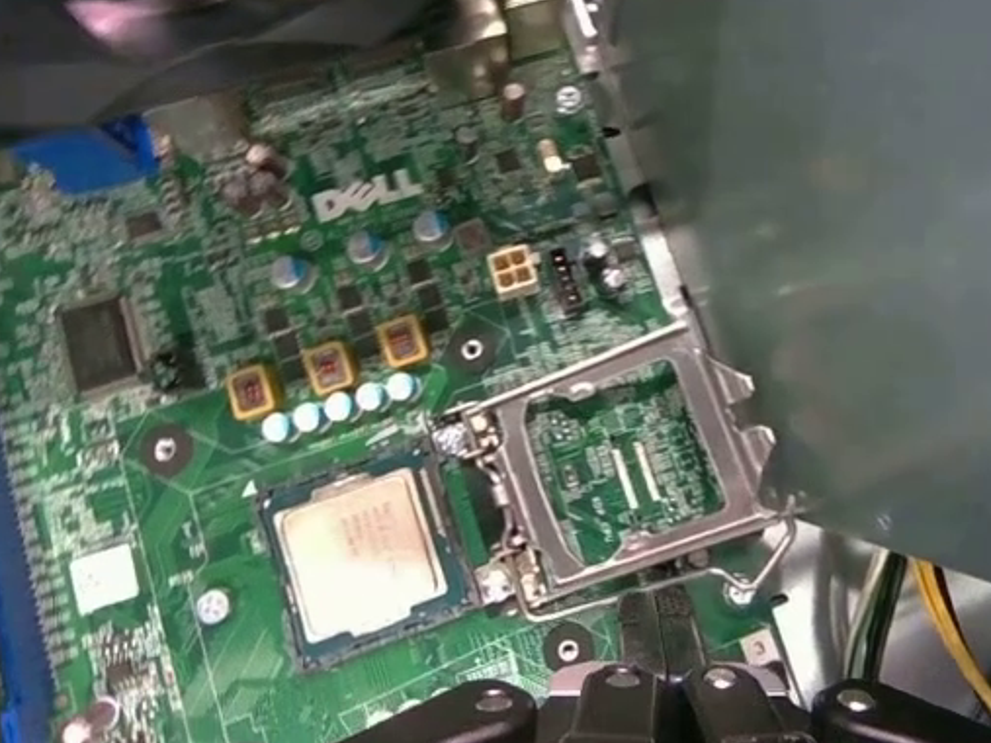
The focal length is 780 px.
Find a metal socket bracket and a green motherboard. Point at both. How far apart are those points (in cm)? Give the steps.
Metal socket bracket: pixel (710, 386), depth ≈ 17.2 cm
Green motherboard: pixel (235, 337), depth ≈ 18.8 cm
Offset across the image ≈ 11.4 cm
Depth offset = 18.8 - 17.2 = 1.6 cm
Distance = √(offset across the image² + depth offset²) = √(11.4² + 1.6²) = 11.5 cm
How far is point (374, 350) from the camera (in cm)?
19.0
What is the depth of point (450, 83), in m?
0.194
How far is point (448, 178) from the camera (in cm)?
19.9
